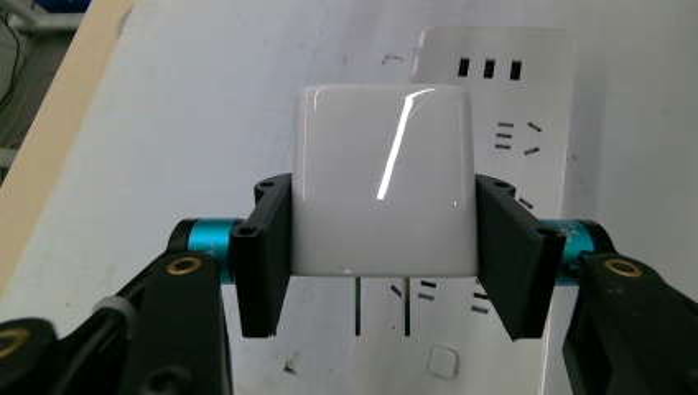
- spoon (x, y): Not visible.
